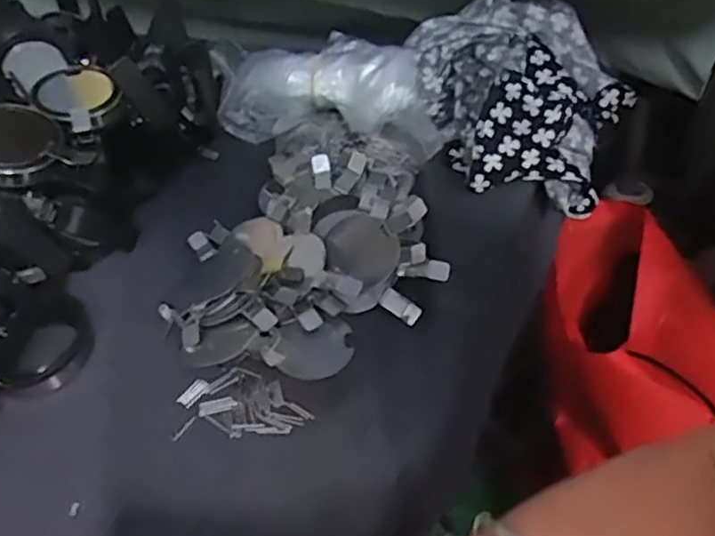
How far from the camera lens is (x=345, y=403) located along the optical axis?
1.400 feet

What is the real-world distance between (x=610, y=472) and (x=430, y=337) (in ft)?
0.544

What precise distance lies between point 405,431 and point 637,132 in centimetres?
64.8

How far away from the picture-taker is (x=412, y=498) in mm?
390

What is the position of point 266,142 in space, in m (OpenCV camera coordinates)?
(-0.086, -0.120, 0.661)

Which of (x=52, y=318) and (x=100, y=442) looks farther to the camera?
(x=52, y=318)

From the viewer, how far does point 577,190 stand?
0.586 m

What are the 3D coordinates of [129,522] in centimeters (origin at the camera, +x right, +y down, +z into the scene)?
(-12.6, 14.1, 38.9)

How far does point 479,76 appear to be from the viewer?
577mm

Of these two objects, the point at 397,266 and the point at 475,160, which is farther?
the point at 475,160

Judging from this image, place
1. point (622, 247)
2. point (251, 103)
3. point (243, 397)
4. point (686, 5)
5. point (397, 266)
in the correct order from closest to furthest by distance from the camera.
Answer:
point (243, 397) < point (397, 266) < point (686, 5) < point (251, 103) < point (622, 247)

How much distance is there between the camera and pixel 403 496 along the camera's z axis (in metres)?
0.389

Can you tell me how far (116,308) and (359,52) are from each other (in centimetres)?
31.0

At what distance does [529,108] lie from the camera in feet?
1.750

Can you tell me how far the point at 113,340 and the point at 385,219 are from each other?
0.215 m

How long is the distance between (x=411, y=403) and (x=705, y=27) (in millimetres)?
442

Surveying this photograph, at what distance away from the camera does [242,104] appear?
0.663m

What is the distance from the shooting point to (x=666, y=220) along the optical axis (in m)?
0.988

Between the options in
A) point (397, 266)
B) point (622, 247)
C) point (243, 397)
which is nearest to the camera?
point (243, 397)

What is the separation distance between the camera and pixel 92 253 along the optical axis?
1.822ft

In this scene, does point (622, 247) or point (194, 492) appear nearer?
point (194, 492)

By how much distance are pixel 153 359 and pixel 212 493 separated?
0.391 ft

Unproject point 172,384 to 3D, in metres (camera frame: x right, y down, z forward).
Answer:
(-0.121, 0.076, 0.456)
